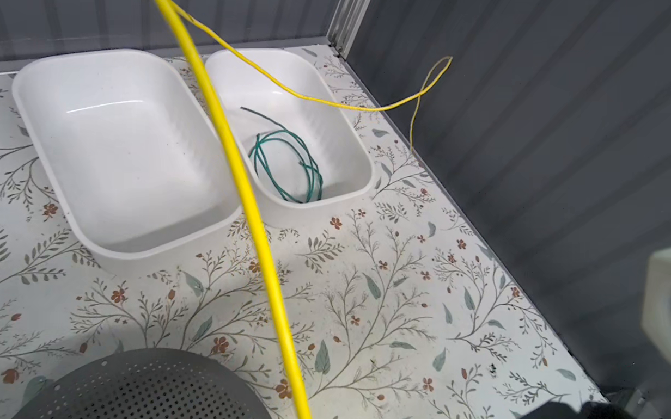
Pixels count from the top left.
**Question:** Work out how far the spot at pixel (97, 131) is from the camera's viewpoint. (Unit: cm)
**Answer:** 41.6

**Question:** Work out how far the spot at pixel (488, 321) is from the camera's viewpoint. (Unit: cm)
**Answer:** 49.1

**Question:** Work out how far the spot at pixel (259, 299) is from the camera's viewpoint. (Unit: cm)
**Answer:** 38.5

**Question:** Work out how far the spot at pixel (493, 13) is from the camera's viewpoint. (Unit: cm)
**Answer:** 54.7

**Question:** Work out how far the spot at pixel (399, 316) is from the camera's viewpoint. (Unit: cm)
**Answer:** 44.2

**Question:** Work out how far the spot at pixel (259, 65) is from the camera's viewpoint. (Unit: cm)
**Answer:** 52.3

